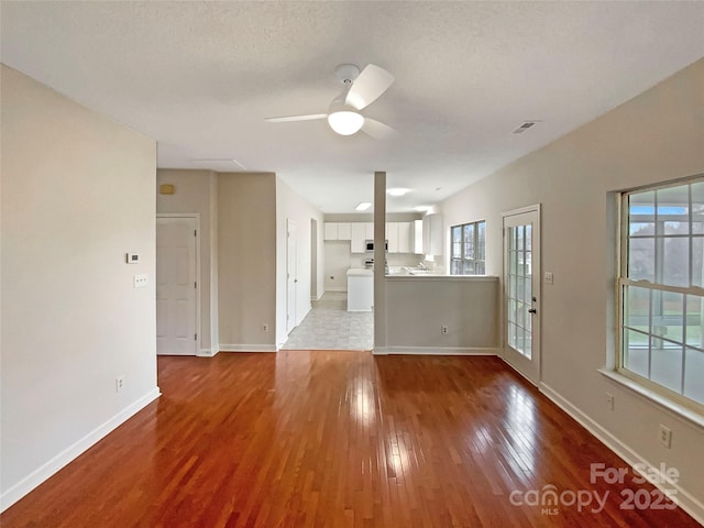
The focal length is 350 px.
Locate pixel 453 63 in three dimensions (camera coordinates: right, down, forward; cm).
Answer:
(58, -115, 198)

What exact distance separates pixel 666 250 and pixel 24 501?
4248 mm

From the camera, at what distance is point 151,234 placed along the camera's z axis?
11.2ft

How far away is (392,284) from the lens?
15.8 feet

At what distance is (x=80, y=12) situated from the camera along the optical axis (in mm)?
1577

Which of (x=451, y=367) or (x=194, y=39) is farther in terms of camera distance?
(x=451, y=367)

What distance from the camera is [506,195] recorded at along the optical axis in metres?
4.48

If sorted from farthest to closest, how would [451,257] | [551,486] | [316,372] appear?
[451,257] > [316,372] > [551,486]

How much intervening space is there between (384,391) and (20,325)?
2942 mm

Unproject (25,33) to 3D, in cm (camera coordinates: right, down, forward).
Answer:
(-162, -115, 173)

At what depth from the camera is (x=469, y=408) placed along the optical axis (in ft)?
10.5

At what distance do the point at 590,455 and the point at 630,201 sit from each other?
1869mm

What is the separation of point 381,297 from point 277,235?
67.6 inches

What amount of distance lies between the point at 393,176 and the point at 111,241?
11.8 feet

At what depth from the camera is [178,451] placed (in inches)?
99.5

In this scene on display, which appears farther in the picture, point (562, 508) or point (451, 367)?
point (451, 367)

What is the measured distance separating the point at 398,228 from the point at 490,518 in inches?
322

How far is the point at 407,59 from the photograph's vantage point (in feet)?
6.40

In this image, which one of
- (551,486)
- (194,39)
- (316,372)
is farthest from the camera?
(316,372)

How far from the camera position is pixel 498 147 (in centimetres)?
363

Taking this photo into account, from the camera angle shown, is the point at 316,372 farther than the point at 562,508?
Yes

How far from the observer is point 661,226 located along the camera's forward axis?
232cm

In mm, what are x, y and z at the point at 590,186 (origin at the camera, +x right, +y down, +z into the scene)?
(1959, -638, 2855)
